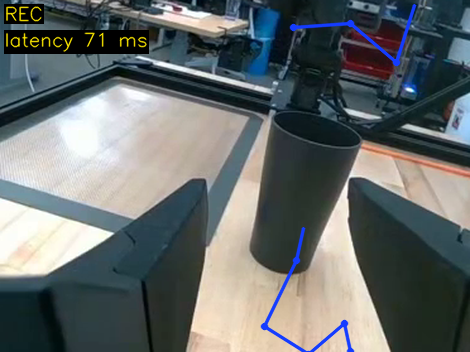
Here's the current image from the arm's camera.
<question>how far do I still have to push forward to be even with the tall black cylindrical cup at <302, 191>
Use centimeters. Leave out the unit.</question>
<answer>19.3</answer>
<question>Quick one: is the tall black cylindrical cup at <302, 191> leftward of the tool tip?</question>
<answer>no</answer>
